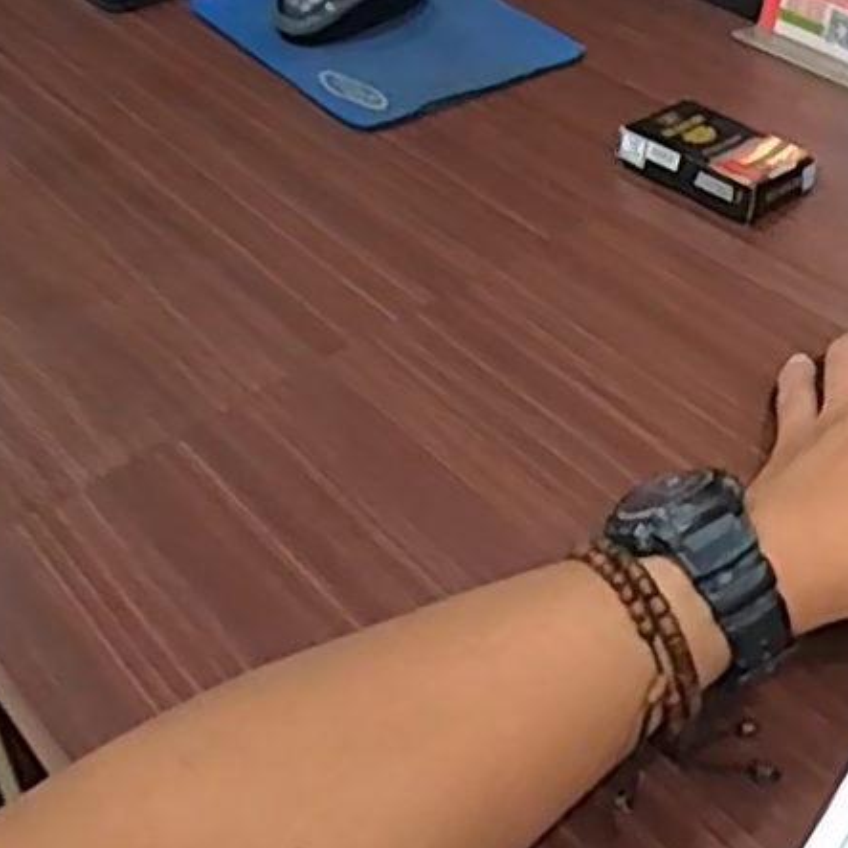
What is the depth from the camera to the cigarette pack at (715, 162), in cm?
66.2
